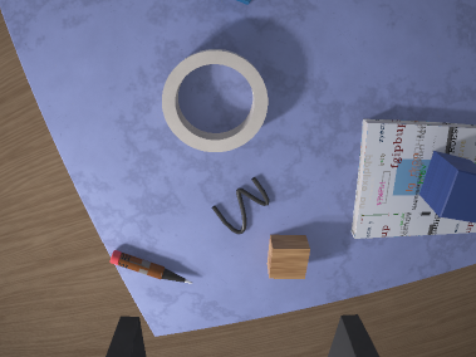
1. How far is it from the fingertips to the marker at [145, 267]? A rough figure will do. Spell it out.
thirty-six centimetres
2. Is the roll of tape at [207, 137] within 1 centimetre of the gripper's line of approach? Write 1 for yes and 0 for no.
0
3. In this image, how far are the gripper's fingertips from the cube at [456, 187]? A rough figure will do. Spell it out.
thirty-three centimetres
4. The book at [406, 169] sideways from the fingers: how far? A rough figure will do. Spell it out.
right by twenty-one centimetres
5. Please report the distance between the fingertips and the block at [288, 257]. A rough figure will do. Spell it out.
thirty-two centimetres
6. How far in front of the tool tip does the book at [406, 169] sit along the approach axis, ignoring sideways offset? A rough figure will do. Spell it out.
twenty-seven centimetres
